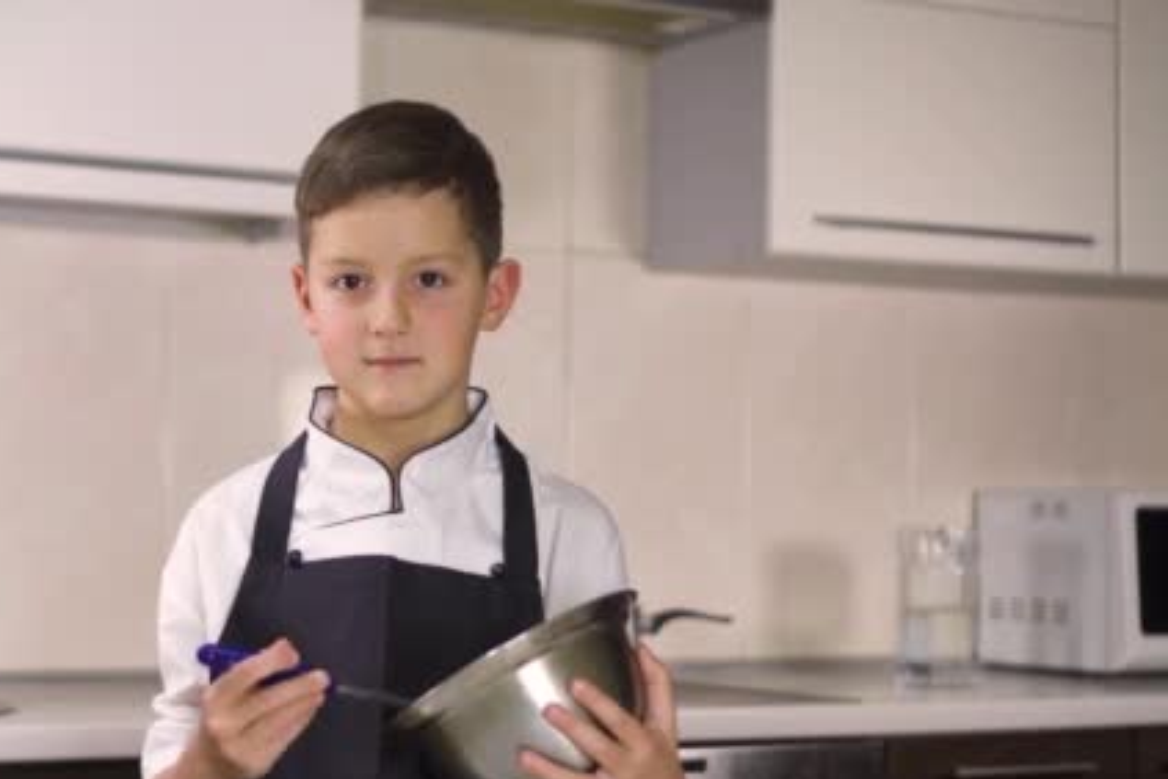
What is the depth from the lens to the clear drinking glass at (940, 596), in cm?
321.1
